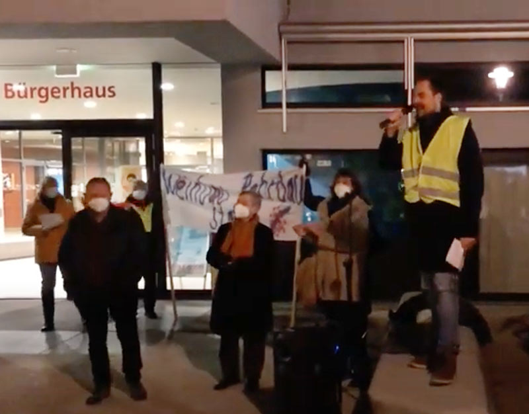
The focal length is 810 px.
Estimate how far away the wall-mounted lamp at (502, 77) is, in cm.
1016.4
